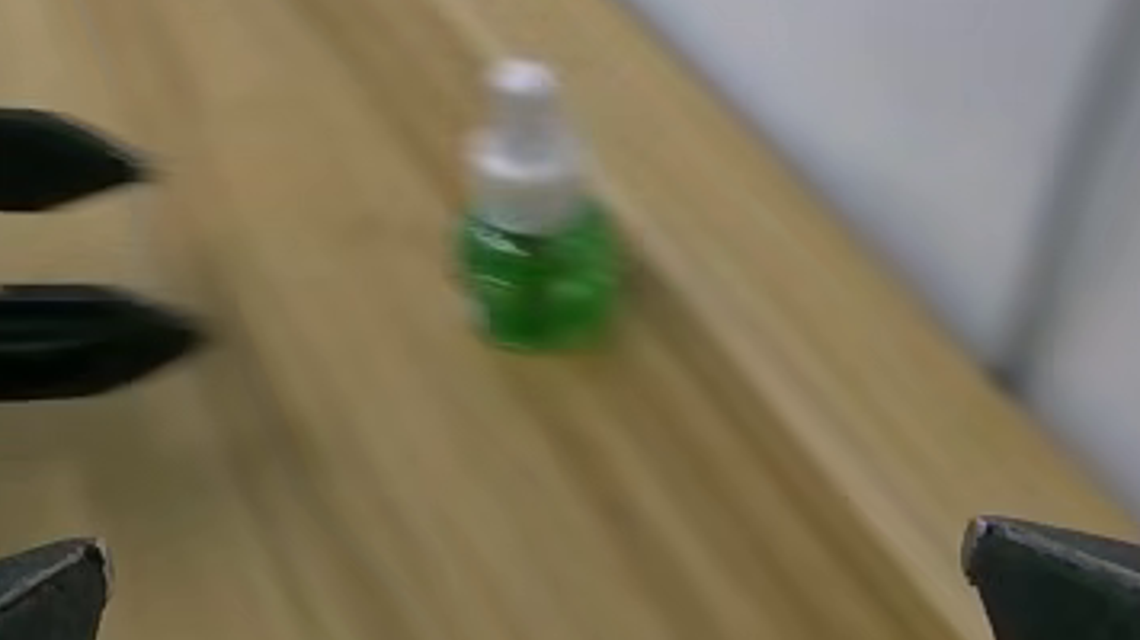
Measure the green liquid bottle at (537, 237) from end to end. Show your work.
Physical size ≈ 7.6 cm
Endpoints: (537, 65), (537, 350)
Apparent size = 350 - 65 = 285 px
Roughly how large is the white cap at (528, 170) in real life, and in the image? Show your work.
Physical size ≈ 4.3 cm
Endpoints: (528, 62), (528, 232)
Apparent size = 232 - 62 = 170 px
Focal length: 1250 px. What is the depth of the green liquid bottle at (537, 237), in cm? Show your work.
Distance from the camera = focal length · physical size / apparent size = 1250 · 7.6 / 285 = 33.3 cm
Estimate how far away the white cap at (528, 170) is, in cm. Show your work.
Distance from the camera = focal length · physical size / apparent size = 1250 · 4.3 / 170 = 31.6 cm
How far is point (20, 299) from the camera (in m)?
0.28
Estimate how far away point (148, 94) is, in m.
0.44
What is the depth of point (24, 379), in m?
0.29
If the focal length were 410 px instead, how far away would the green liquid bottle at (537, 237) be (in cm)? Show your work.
Distance from the camera = focal length · physical size / apparent size = 410 · 7.6 / 285 = 10.9 cm
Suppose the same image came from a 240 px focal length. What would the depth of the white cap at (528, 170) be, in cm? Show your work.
Distance from the camera = focal length · physical size / apparent size = 240 · 4.3 / 170 = 6.1 cm
